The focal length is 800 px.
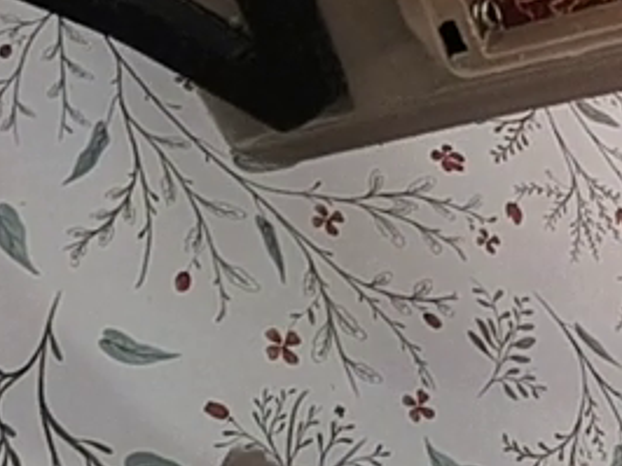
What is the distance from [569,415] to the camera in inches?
12.01

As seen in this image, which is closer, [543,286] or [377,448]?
[377,448]

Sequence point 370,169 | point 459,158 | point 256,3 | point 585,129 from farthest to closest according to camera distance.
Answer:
point 585,129
point 459,158
point 370,169
point 256,3

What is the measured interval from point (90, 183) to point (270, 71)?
7.12 inches

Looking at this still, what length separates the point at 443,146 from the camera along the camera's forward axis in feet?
1.216

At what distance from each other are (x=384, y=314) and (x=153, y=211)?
0.313 feet

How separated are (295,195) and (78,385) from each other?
121 mm

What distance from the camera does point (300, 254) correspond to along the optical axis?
304 millimetres

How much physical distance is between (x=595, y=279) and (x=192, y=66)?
0.909 ft

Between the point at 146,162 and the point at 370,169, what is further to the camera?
the point at 370,169

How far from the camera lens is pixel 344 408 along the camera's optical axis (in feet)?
0.896

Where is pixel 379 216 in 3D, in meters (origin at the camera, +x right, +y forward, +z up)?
(0.029, 0.330, 0.007)

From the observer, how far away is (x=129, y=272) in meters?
0.275

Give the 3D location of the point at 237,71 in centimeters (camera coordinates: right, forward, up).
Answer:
(-1.2, 12.7, 2.6)

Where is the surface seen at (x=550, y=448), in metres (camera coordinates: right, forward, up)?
(0.094, 0.293, -0.083)

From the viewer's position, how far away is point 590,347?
1.084 ft

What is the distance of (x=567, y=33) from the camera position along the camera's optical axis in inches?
4.29

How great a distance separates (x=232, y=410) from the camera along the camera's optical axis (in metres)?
0.258

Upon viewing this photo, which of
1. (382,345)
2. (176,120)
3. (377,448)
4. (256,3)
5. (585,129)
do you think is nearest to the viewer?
(256,3)

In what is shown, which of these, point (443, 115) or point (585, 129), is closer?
point (443, 115)

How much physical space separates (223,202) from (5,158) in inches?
3.36

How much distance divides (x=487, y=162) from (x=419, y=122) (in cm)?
25.4

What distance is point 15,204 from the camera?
0.273 m
